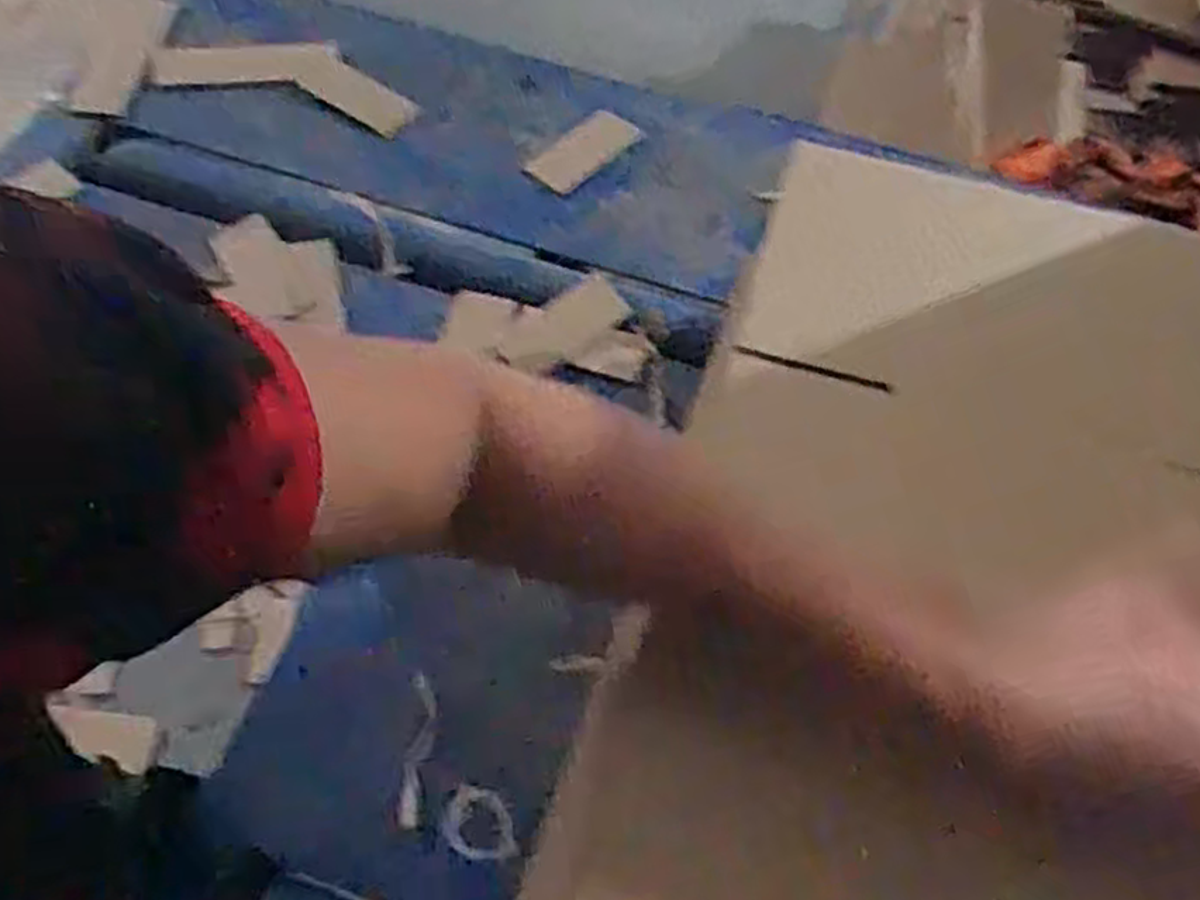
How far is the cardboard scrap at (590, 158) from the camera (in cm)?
70.3
